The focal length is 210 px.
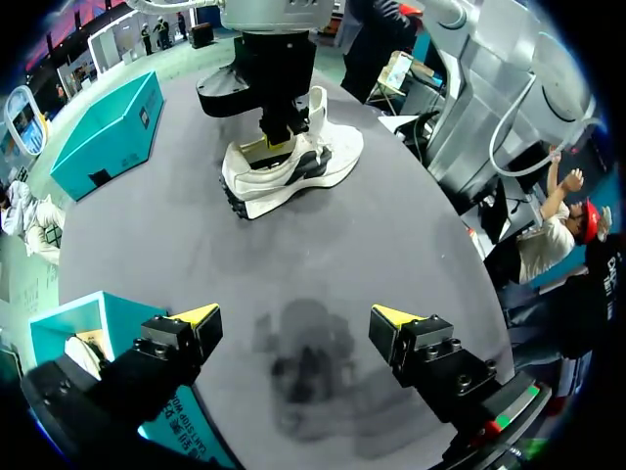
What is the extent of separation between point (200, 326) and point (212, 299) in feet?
0.732

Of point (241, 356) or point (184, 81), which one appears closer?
point (241, 356)

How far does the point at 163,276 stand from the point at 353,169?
0.404 m

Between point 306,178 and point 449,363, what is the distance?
0.319 meters

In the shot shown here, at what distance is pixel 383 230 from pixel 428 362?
1.025 feet

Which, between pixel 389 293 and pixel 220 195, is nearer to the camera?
pixel 389 293

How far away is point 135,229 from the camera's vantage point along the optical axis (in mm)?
299

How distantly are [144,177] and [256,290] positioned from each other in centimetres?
37.0

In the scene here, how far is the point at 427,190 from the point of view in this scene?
405 millimetres

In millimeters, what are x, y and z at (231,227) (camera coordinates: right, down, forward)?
(-122, -11, 322)

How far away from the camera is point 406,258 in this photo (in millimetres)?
327

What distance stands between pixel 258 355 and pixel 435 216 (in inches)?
16.38

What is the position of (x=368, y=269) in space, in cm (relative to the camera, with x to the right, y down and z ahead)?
(9.8, 5.5, 31.3)

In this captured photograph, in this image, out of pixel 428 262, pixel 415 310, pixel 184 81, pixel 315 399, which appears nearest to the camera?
pixel 315 399

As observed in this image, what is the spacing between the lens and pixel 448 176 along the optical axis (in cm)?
65.0

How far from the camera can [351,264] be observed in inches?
12.37

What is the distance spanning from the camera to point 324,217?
13.62 inches

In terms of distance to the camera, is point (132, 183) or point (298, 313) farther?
point (132, 183)

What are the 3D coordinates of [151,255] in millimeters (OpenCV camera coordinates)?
(-269, 35, 284)

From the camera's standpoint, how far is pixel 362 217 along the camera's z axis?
0.353 metres

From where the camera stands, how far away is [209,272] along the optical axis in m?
0.287

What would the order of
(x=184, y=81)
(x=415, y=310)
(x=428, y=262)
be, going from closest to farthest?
(x=415, y=310)
(x=428, y=262)
(x=184, y=81)

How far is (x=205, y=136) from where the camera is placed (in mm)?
415
